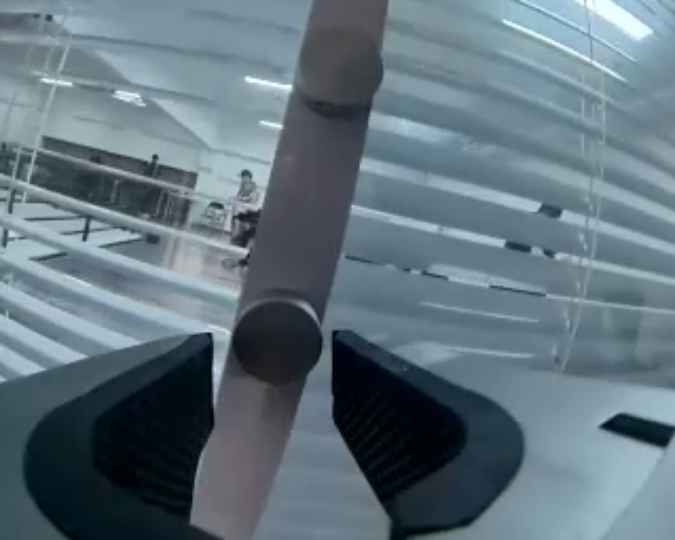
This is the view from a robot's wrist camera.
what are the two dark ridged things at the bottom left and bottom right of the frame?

They look like the gripper's two fingers, with ridged pads.

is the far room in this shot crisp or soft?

Soft and a bit blurry

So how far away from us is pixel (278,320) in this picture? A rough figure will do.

~4 in

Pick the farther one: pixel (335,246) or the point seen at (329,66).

Pixel (335,246)

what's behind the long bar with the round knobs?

Horizontal window blinds are behind the bar.

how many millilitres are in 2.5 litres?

2.5 litres is 2500 millilitres.

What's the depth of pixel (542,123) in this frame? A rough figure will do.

~7 in

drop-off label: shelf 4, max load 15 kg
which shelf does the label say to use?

Shelf 4

